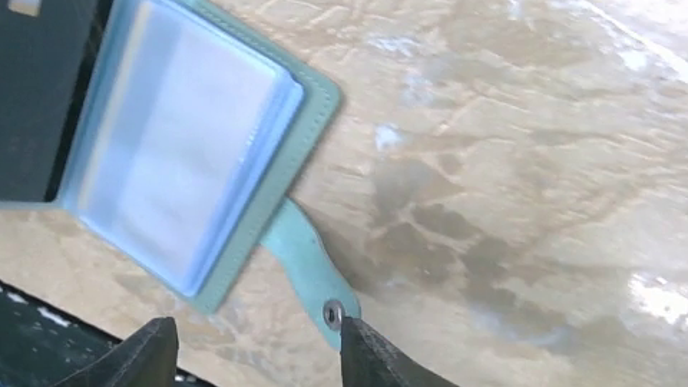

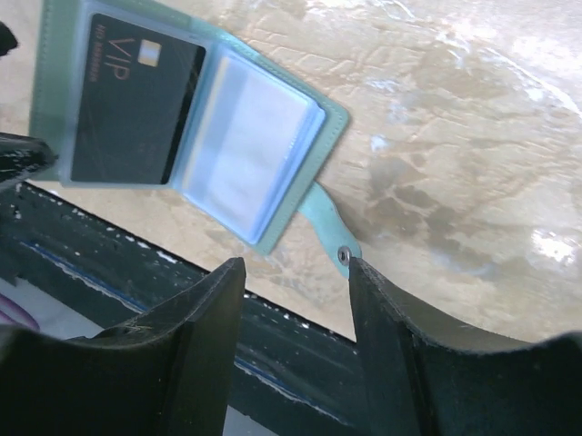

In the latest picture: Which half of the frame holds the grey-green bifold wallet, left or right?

Left

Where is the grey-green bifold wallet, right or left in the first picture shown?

Left

